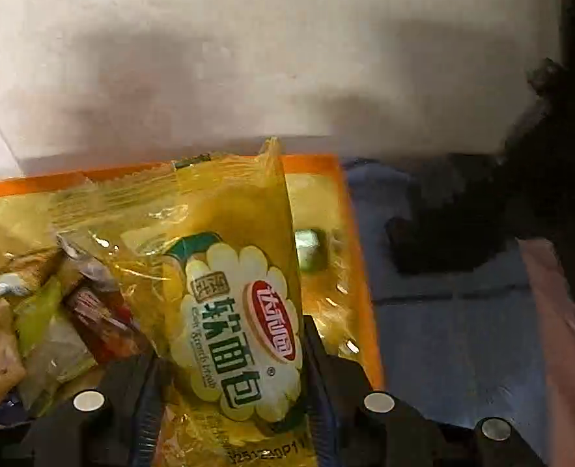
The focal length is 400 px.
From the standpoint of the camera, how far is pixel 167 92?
250 millimetres

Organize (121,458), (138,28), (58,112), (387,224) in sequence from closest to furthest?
(121,458) < (138,28) < (58,112) < (387,224)

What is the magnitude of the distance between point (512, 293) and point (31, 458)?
34.6 centimetres

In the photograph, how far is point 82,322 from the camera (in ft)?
0.839

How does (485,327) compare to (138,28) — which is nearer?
(138,28)

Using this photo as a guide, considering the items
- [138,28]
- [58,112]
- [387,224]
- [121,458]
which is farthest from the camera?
[387,224]

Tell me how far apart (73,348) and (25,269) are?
0.264 ft

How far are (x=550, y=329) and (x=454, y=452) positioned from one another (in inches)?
11.34

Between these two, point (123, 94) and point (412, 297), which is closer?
point (123, 94)

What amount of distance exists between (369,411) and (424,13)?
0.220m

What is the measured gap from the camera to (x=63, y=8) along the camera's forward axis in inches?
7.60

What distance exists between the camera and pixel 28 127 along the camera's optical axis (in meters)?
0.267

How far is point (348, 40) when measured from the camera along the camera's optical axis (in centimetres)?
22.1

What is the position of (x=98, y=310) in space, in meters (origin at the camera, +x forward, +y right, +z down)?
(0.256, -0.131, 0.055)

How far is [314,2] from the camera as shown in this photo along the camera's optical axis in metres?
0.202

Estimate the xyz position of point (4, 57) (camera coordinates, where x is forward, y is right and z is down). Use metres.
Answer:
(0.214, -0.199, -0.127)

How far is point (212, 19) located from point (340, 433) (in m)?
0.221

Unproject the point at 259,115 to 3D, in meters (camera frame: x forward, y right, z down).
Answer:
(0.267, -0.018, -0.081)

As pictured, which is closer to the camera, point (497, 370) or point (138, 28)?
point (138, 28)

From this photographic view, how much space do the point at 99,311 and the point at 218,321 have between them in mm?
199

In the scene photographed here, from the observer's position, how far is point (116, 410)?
2.89 inches

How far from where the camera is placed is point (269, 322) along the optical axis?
0.320ft

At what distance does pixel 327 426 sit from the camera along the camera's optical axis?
0.078 m
